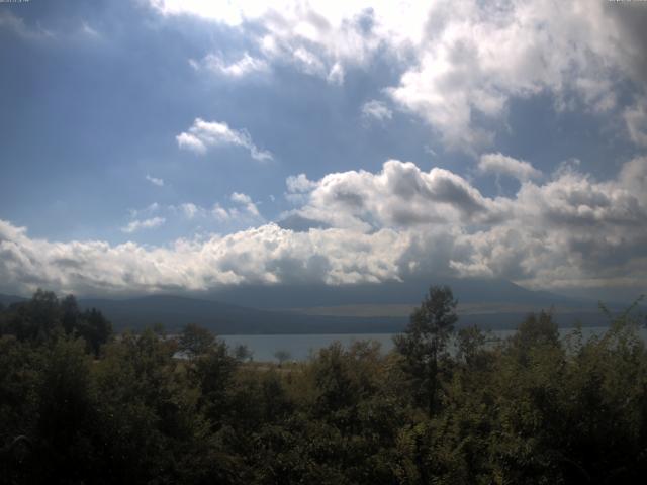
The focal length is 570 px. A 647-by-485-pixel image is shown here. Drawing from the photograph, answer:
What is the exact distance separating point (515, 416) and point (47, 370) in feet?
35.0

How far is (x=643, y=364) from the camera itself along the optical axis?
12539mm

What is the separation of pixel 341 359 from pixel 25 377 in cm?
1117

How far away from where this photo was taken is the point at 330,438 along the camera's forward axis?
1355cm

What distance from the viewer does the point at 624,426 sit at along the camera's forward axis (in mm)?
11336

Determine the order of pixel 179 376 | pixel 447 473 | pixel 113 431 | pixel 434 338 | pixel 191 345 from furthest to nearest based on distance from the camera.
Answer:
pixel 191 345 > pixel 434 338 > pixel 179 376 > pixel 113 431 > pixel 447 473

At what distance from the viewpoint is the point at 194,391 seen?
64.0 ft

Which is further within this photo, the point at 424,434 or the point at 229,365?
the point at 229,365

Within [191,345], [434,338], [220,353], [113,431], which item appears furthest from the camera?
[191,345]

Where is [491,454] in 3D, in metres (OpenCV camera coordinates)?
(3.29, 4.14, 11.13)

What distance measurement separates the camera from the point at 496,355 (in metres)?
24.8

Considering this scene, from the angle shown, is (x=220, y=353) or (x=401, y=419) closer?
(x=401, y=419)

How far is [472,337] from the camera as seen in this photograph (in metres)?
31.5

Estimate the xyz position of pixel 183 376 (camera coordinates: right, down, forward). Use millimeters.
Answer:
(-5877, 5622, 23922)

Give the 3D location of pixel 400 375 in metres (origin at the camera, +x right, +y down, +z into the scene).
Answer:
(3.81, 6.56, 28.11)

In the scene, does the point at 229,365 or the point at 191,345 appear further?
the point at 191,345

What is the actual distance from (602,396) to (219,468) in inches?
348

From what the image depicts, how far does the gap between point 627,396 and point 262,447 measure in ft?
26.4

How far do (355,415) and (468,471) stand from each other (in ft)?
16.6

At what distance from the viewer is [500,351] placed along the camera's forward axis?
22750mm

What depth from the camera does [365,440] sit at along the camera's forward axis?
13148 millimetres

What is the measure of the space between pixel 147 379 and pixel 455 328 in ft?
65.5

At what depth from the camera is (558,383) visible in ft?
38.8
